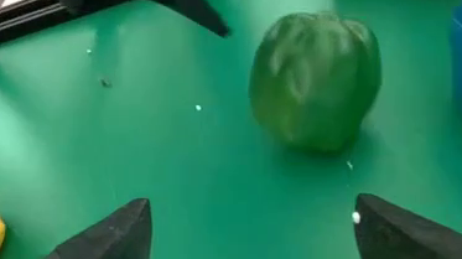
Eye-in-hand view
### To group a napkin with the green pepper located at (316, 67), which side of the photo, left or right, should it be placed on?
right

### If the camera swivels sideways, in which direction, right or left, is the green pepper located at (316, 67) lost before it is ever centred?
left

